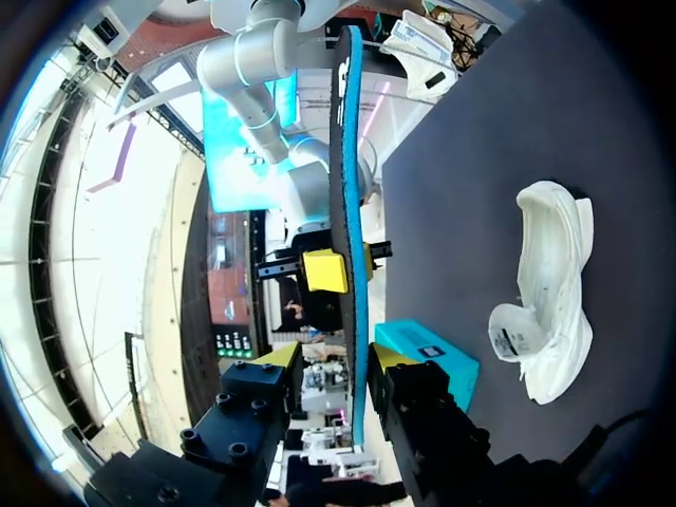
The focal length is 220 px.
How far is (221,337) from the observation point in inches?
240.98

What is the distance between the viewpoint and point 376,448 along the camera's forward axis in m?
2.849

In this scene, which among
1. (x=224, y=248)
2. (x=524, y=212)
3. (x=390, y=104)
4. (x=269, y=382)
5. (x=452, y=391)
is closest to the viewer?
(x=269, y=382)

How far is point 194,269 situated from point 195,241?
0.790 meters

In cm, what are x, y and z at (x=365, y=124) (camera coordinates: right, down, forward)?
(56.2, -251.6, 360.7)

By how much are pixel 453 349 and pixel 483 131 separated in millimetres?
490

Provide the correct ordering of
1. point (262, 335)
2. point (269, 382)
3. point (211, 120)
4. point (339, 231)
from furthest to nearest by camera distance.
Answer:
point (262, 335), point (211, 120), point (339, 231), point (269, 382)

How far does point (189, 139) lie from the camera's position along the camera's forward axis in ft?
13.241

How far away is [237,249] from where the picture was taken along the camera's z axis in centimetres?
589.5

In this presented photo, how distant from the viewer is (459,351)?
0.432 meters

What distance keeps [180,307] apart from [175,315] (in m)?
0.225

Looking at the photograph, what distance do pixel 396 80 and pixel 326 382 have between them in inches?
287.82

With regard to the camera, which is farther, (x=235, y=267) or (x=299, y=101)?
(x=235, y=267)

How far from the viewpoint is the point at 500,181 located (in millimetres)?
310

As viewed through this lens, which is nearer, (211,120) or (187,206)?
(211,120)

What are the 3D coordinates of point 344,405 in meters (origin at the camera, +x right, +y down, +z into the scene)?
(0.275, 4.466, 5.784)

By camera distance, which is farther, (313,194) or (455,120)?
(455,120)

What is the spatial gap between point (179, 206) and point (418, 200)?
598.9 centimetres

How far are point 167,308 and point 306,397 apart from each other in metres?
4.905

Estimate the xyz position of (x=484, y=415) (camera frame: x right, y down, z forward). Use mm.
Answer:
(312, 330, 303)

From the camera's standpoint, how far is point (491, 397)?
29.9cm

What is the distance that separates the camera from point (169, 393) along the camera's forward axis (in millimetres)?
3497

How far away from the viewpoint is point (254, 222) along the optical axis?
236.36 inches
